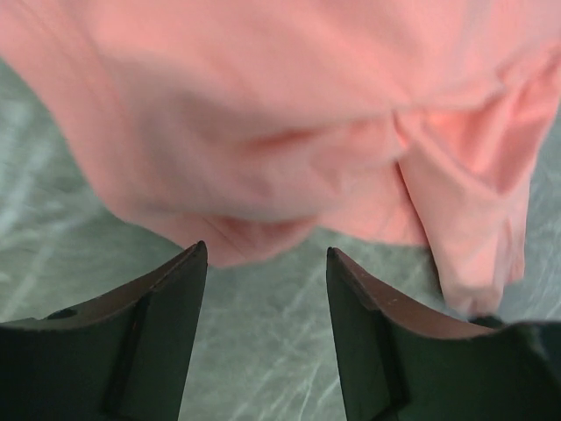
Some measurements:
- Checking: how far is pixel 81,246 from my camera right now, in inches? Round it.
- 6 inches
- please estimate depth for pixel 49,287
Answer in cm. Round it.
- 16 centimeters
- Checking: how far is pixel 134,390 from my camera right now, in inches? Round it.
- 3 inches
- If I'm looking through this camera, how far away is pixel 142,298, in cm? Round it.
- 9 centimeters
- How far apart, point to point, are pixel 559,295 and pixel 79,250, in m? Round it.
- 0.66 meters
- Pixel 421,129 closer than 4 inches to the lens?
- no
